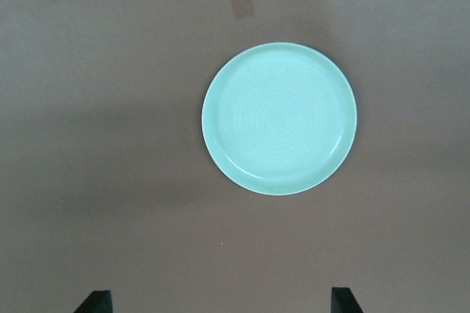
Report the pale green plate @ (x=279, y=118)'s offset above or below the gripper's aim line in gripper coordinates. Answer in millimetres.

82 millimetres up

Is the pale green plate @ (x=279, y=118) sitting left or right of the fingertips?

right

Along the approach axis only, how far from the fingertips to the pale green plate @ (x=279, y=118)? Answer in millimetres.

298 millimetres

